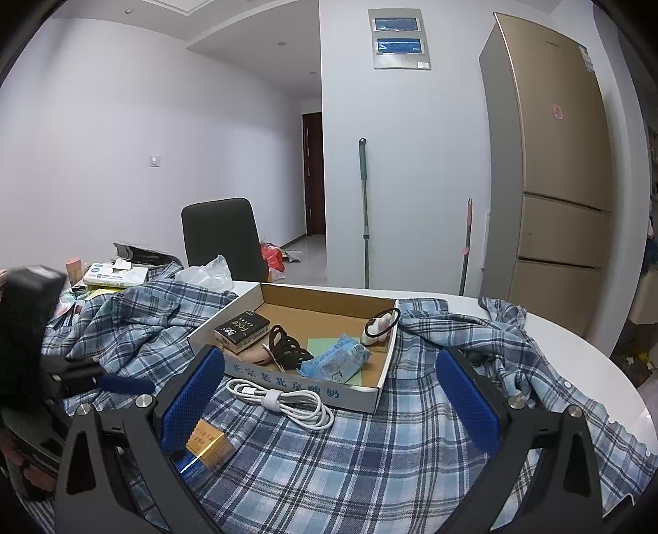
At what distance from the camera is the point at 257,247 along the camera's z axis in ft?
4.04

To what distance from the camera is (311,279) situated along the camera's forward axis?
8.472ft

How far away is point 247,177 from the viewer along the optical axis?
2.63 meters

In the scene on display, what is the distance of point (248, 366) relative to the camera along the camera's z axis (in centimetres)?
24.7

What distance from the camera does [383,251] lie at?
1.42 m

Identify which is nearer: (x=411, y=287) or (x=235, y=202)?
(x=235, y=202)

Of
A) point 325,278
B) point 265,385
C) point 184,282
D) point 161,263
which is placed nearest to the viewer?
point 265,385

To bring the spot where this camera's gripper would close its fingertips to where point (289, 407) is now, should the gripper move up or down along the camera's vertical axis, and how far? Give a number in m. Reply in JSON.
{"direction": "down", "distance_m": 0.092}

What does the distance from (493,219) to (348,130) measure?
0.93 meters

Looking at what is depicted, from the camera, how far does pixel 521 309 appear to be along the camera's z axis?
1.213 ft

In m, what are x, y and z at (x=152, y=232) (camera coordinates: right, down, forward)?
(-1.309, -0.313, 1.546)

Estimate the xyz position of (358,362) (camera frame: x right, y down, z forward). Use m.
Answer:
(0.035, 0.100, 0.274)

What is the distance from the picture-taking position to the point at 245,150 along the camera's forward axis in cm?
249.9

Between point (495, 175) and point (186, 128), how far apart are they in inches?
89.54

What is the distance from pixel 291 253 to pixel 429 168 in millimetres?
2355

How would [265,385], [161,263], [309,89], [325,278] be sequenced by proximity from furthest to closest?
1. [309,89]
2. [325,278]
3. [161,263]
4. [265,385]

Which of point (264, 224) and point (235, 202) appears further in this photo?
point (264, 224)

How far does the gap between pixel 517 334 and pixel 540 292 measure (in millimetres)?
795

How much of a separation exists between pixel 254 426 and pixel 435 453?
0.552 feet

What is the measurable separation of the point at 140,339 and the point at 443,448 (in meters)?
0.42

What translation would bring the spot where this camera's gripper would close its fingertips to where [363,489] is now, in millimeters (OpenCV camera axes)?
(27, 134, 15)

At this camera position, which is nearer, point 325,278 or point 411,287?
point 411,287

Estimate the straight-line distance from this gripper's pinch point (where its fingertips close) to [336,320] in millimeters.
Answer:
263

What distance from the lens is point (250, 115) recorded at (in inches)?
95.99

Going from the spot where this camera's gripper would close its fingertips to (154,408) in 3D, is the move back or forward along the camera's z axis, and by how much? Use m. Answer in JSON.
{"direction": "back", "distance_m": 0.069}

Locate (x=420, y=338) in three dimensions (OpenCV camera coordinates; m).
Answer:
(0.133, 0.092, 0.340)

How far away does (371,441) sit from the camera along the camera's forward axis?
192 mm
